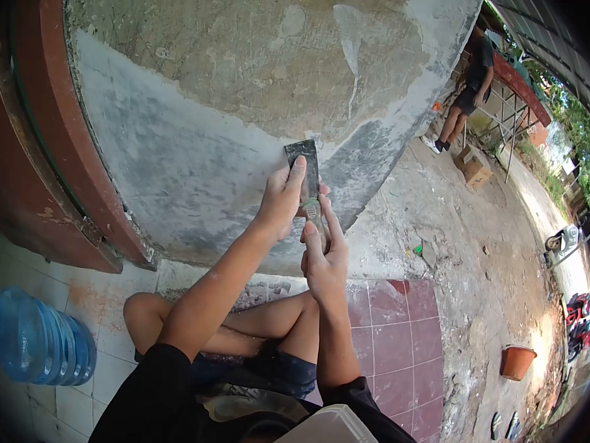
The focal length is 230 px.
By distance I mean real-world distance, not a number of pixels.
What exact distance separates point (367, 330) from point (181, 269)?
2.400 feet

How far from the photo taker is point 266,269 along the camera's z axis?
760 mm

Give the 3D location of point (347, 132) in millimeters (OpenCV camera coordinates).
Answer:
(81, -135, 319)

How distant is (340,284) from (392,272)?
2.599 ft

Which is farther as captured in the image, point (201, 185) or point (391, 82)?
point (201, 185)

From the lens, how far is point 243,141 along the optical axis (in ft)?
1.10

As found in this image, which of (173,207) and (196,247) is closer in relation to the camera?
(173,207)

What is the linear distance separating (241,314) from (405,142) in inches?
23.87

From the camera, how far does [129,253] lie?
58.1cm

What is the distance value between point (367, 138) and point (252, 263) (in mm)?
258

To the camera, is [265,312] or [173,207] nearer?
[173,207]

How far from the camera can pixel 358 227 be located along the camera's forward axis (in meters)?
1.06

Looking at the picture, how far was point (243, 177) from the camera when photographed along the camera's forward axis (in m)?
0.40

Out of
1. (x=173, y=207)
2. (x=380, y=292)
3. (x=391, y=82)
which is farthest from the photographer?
(x=380, y=292)

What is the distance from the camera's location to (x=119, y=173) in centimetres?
36.3

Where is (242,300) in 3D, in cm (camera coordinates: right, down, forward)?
(-17.8, 27.2, 73.7)

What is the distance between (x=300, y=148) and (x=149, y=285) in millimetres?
683

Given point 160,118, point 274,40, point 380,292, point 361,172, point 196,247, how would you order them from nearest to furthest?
point 274,40
point 160,118
point 361,172
point 196,247
point 380,292

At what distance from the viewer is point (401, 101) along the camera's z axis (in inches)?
10.48

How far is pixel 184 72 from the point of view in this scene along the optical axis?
0.744ft

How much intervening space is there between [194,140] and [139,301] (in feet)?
1.43

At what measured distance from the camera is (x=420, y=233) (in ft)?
3.80

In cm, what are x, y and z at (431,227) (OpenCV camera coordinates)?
(84.6, 3.6, 121.5)
